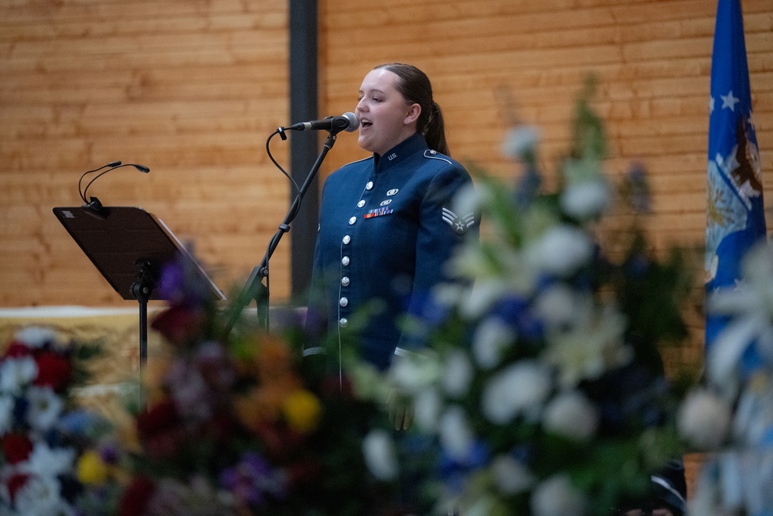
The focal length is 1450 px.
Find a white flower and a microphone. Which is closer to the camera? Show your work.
White flower: at (588, 347), depth ≈ 214.7 cm
Microphone: at (330, 124), depth ≈ 399.3 cm
Comparison: 214.7 < 399.3
Answer: white flower
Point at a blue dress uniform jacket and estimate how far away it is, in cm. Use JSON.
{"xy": [386, 242], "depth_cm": 382.8}
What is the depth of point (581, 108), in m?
2.22
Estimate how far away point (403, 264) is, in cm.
382.6
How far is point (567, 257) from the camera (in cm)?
215.3
